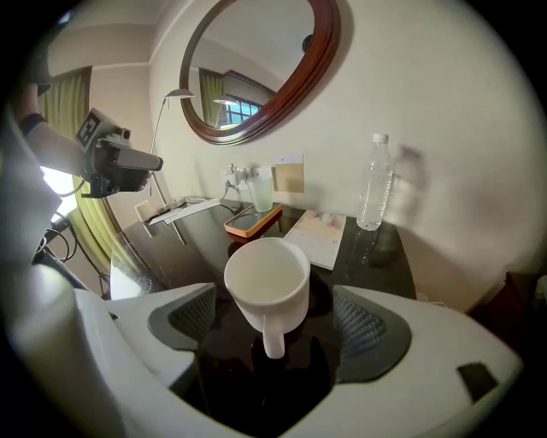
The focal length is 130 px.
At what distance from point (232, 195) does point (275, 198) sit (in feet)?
0.817

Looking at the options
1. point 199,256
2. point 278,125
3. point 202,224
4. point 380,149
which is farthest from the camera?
point 202,224

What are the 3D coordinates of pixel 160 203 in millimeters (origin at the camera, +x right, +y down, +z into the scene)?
(-1177, -190, 1045)

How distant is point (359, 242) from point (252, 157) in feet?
1.438

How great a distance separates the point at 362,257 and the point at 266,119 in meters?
0.441

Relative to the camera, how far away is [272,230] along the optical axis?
339mm

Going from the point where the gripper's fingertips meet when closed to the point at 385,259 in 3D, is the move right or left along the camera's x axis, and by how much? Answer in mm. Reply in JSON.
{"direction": "right", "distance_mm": 221}

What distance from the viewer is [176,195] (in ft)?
3.346

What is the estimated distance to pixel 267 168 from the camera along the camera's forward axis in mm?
429

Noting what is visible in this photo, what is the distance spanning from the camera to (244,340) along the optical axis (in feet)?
0.407

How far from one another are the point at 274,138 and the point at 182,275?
45.1cm

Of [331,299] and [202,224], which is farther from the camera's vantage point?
[202,224]

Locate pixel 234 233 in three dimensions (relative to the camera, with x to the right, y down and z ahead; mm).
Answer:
(-109, 30, 331)

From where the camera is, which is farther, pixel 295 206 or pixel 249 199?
pixel 249 199

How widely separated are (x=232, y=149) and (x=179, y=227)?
1.217 feet

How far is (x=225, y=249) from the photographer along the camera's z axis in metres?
0.287

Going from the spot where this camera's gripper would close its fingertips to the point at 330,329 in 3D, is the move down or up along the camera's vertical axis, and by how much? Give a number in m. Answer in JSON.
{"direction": "down", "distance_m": 0.083}

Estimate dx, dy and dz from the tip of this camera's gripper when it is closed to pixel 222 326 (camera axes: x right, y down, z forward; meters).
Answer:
(-0.065, 0.089, 0.033)

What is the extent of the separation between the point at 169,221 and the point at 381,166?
0.747 m

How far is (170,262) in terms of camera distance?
25.7cm

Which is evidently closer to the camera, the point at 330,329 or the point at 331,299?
the point at 330,329

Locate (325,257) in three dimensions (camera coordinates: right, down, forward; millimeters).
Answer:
(89, 65, 219)

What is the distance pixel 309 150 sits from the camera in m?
0.338

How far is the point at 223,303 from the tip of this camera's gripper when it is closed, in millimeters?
121

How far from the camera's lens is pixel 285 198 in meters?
0.457

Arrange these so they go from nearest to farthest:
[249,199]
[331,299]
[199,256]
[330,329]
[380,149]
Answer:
[330,329], [331,299], [380,149], [199,256], [249,199]

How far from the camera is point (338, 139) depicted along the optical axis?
0.285m
